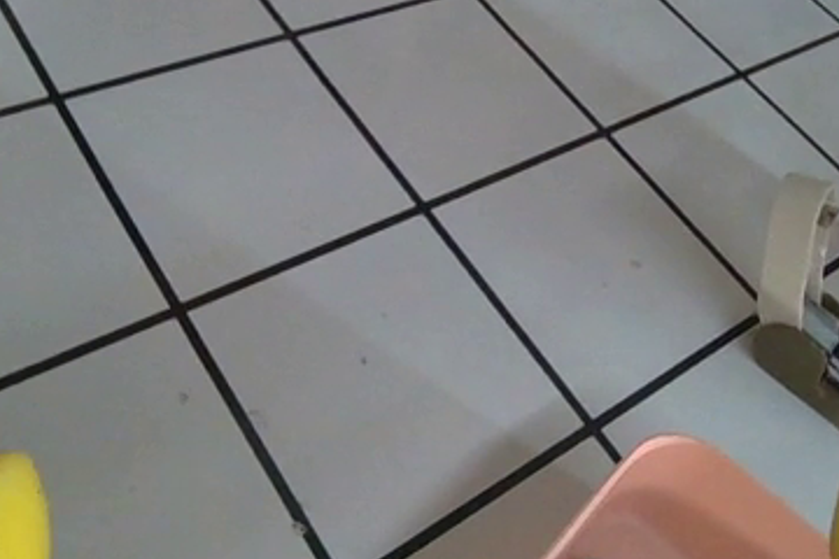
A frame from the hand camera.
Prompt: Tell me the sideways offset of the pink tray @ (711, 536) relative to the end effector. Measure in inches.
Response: 3.3 right

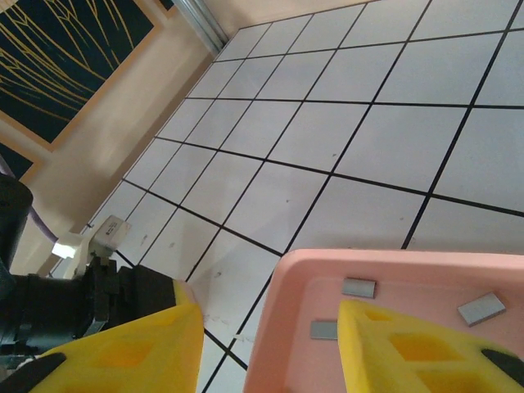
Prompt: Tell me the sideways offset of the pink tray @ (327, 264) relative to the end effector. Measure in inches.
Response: 2.0 right

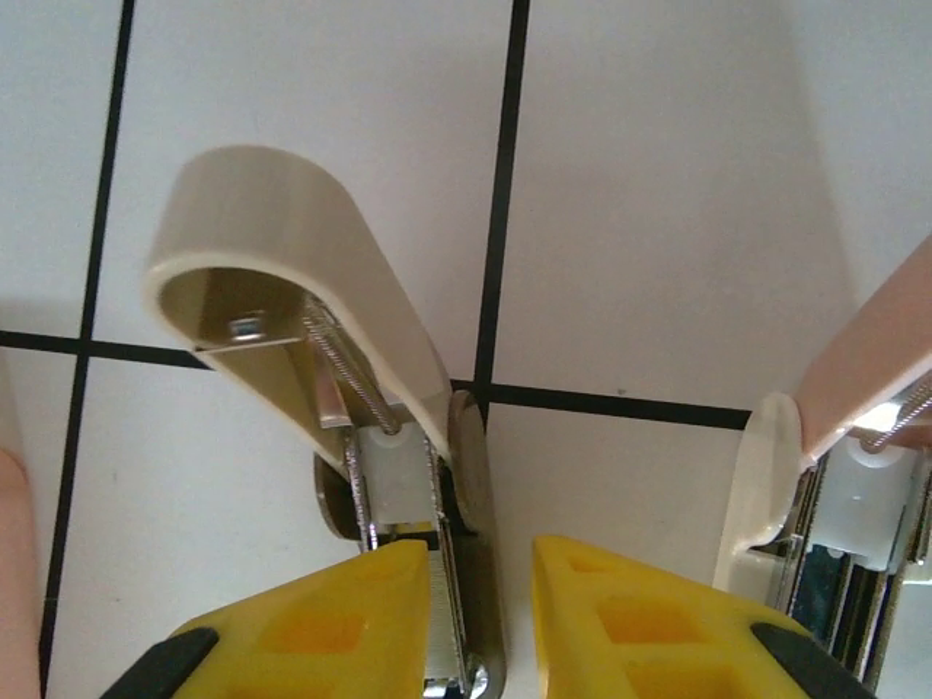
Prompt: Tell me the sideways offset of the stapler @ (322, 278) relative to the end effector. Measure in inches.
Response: 0.7 left

